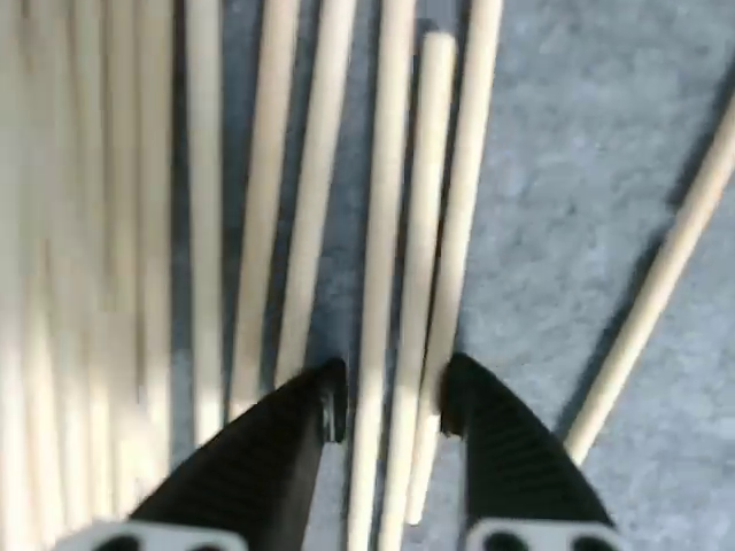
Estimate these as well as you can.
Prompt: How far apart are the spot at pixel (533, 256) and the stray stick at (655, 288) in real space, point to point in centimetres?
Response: 2.8

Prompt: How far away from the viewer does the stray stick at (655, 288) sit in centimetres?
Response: 11.3

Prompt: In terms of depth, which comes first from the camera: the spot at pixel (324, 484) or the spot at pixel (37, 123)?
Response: spot at pixel (37, 123)

